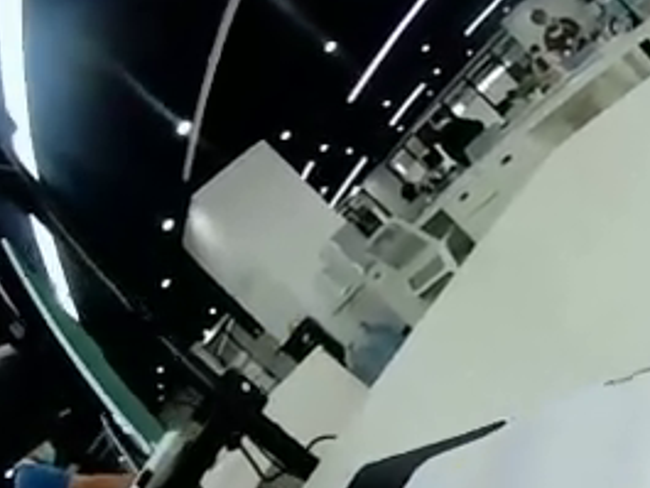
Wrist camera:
Is it more than 7 ft from the camera to the surface at (153, 8)? Answer yes or no.
yes
Find the distance between the surface at (577, 346) and the surface at (302, 246). Give it in feet. No need to be exact. Digits only.
15
How much distance separates the camera from the surface at (280, 18) in feet? No need to be exact. Digits only.
14
From this vantage point, how far off is the surface at (351, 155) in feet? No need to be exact. Digits only.
20
